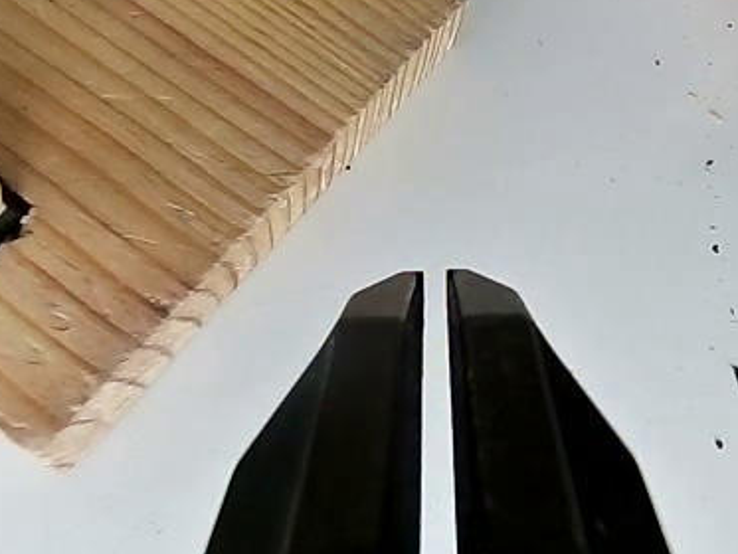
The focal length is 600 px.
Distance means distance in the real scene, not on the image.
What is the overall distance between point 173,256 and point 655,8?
6.82 inches

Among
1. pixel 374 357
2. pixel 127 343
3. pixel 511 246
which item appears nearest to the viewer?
pixel 374 357

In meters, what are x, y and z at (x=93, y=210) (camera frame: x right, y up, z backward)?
(-0.056, 0.014, -0.128)

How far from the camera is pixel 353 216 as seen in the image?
0.508 feet

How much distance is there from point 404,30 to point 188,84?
5.3cm

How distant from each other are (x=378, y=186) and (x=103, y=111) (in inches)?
2.58

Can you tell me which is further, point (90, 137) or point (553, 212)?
point (553, 212)

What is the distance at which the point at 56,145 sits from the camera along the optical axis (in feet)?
0.431

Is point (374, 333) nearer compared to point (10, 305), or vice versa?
point (374, 333)

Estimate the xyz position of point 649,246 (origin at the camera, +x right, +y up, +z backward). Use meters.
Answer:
(0.080, 0.009, -0.163)

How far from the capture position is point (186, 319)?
0.132 metres

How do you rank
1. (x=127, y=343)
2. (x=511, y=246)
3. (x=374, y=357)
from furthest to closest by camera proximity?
(x=511, y=246) → (x=127, y=343) → (x=374, y=357)

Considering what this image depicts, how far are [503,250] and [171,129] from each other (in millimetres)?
86

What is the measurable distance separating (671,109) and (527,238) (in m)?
0.070

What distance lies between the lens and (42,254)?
0.410 ft

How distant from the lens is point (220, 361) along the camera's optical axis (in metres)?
0.142

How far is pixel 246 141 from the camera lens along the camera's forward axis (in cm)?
13.5

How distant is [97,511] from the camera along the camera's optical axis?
0.129 meters

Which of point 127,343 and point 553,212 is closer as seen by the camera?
point 127,343

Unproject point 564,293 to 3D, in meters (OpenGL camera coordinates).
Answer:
(0.052, -0.004, -0.155)

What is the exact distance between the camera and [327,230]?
6.03 inches

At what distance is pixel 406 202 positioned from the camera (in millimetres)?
157

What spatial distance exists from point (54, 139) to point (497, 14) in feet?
0.417
